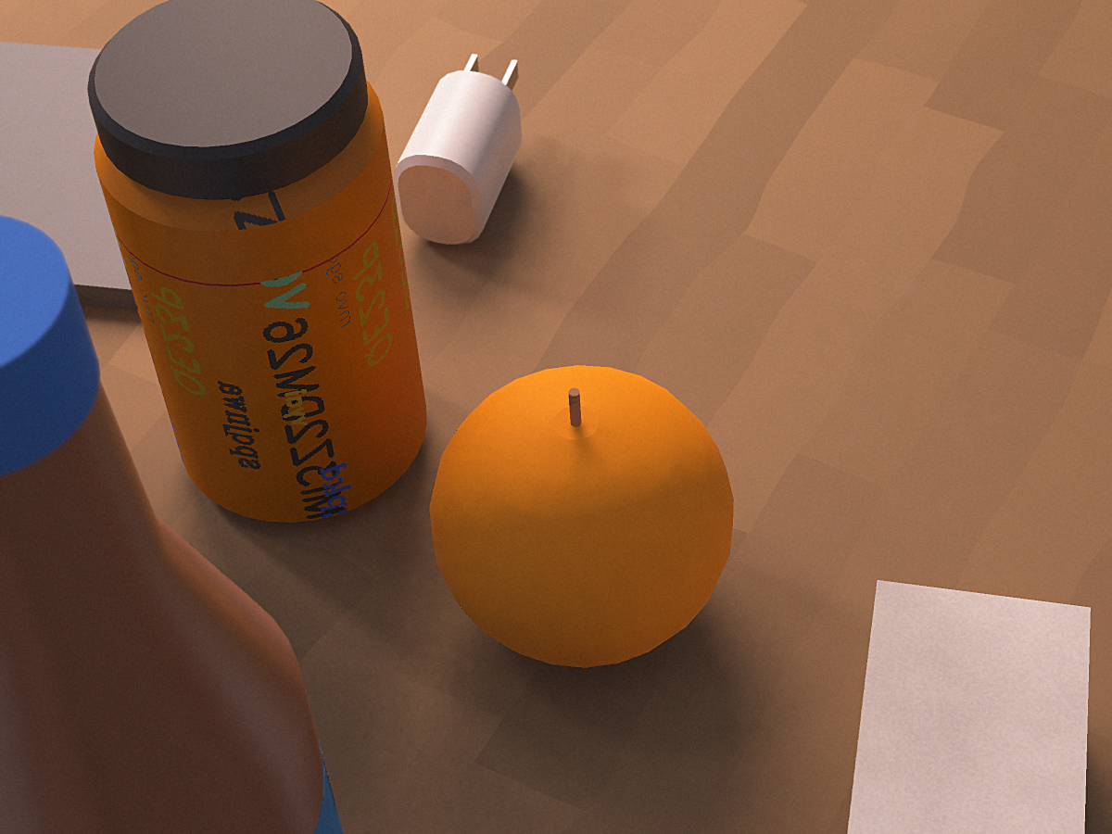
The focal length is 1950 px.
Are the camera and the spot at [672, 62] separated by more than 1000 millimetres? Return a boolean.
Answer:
False
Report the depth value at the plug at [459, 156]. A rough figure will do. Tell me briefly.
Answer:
Around 552 millimetres.
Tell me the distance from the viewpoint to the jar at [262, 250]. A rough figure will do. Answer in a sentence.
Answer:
It's roughly 430 millimetres from the lens.
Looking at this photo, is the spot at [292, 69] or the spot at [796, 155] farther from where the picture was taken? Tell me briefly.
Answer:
The spot at [796, 155], by depth.
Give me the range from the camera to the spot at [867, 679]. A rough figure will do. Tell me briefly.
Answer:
Somewhere near 416 millimetres.
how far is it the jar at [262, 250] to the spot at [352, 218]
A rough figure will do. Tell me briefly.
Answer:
Looks like 22 millimetres.
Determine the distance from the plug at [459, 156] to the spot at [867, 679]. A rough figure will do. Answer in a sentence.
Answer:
They're about 210 millimetres apart.
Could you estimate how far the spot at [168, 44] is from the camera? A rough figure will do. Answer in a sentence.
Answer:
That's 437 millimetres.
